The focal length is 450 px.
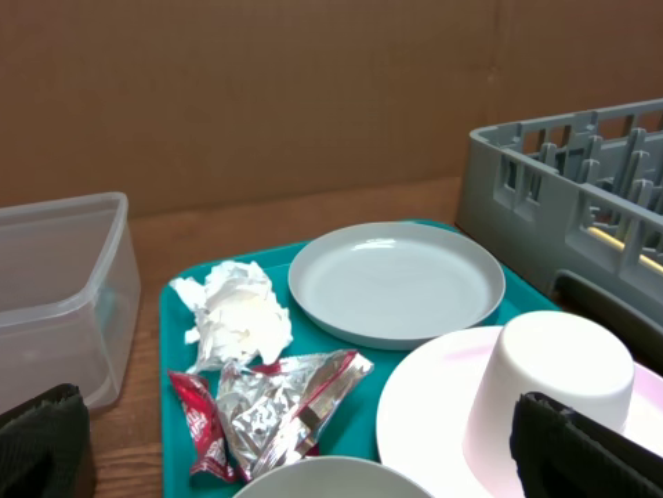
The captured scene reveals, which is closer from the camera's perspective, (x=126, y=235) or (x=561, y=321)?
(x=561, y=321)

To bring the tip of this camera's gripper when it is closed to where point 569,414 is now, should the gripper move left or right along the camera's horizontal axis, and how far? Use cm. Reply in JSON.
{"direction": "right", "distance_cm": 5.0}

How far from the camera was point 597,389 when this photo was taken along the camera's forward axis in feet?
0.658

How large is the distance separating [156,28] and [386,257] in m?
0.369

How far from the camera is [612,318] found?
0.353 meters

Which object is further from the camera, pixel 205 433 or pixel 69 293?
pixel 69 293

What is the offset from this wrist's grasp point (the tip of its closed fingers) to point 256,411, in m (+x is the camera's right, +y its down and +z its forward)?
(-0.038, 0.064, 0.173)

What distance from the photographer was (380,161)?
2.060ft

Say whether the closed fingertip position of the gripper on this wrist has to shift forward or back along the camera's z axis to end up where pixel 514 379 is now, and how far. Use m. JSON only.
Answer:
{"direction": "forward", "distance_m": 0.121}

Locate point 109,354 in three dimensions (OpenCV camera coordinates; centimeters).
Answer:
(-15.4, 7.3, 30.1)

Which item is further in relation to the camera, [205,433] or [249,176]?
[249,176]

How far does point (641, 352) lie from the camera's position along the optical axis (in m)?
0.337

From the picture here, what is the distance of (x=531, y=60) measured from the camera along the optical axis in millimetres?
602

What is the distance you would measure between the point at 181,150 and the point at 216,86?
93 mm

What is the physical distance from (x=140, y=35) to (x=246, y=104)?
14.3 centimetres

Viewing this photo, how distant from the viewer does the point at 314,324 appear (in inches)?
14.94

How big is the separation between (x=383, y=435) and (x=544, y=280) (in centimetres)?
23.2

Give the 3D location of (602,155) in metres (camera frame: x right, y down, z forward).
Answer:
(0.317, -0.109, 0.544)

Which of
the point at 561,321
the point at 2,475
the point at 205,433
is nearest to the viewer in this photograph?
the point at 2,475

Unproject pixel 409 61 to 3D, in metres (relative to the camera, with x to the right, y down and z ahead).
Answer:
(0.098, -0.236, 0.573)

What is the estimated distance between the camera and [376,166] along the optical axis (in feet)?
2.067

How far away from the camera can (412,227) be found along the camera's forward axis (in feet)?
1.578

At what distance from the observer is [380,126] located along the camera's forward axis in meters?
0.605

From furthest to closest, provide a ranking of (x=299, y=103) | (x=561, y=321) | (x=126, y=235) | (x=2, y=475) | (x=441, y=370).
(x=299, y=103) > (x=126, y=235) > (x=441, y=370) > (x=561, y=321) > (x=2, y=475)

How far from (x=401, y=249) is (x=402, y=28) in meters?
0.283

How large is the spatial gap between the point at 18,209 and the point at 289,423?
0.319 meters

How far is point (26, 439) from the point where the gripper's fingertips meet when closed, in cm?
5.0
